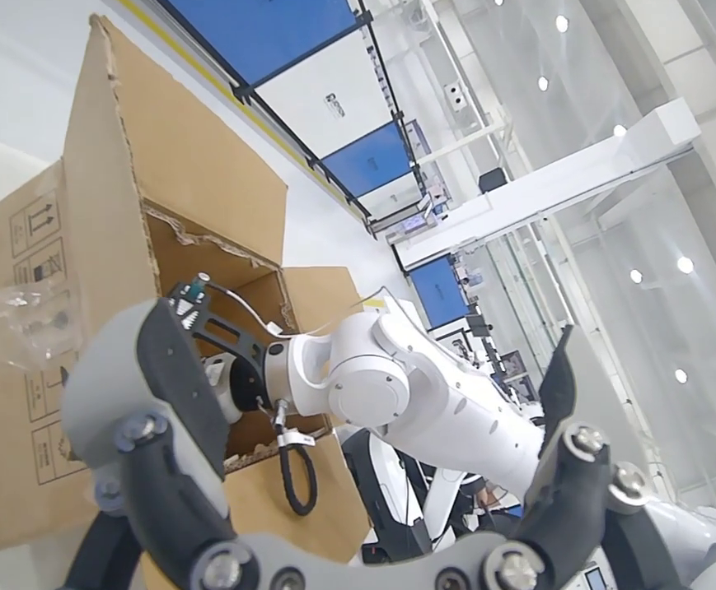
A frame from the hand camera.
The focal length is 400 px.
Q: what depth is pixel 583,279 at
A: 9.18 meters
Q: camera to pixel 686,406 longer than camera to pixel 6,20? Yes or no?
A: yes
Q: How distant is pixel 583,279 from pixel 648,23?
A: 5.20 meters
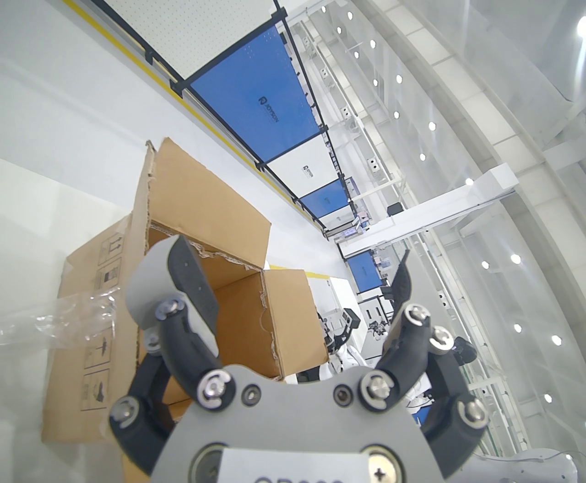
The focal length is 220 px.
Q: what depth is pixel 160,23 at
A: 1.48 meters
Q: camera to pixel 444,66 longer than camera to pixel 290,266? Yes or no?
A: yes
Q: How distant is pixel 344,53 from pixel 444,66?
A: 4.53 meters
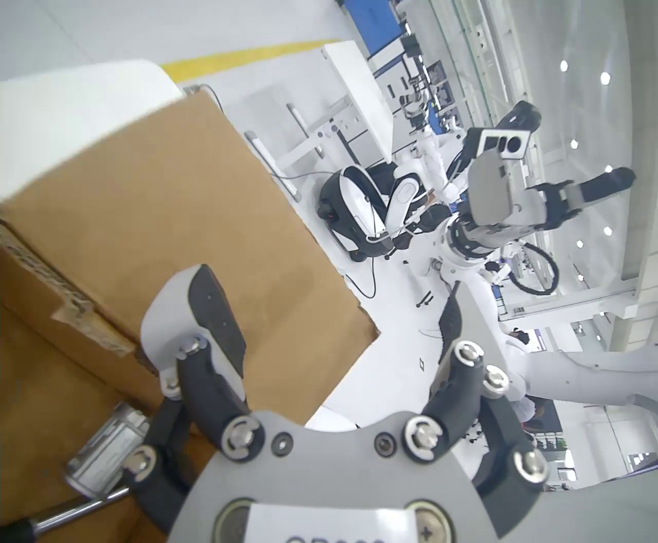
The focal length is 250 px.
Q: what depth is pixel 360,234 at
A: 1.80 meters
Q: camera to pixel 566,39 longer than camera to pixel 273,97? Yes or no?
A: yes
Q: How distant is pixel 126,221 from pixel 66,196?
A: 0.03 meters
